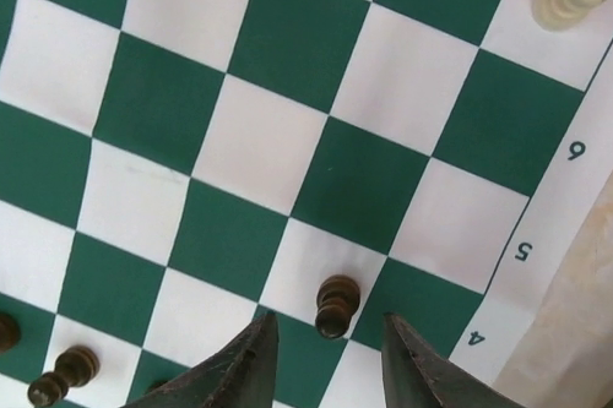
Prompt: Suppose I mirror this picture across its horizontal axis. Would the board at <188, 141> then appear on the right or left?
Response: Left

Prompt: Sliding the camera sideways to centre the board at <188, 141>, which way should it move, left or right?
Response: Left

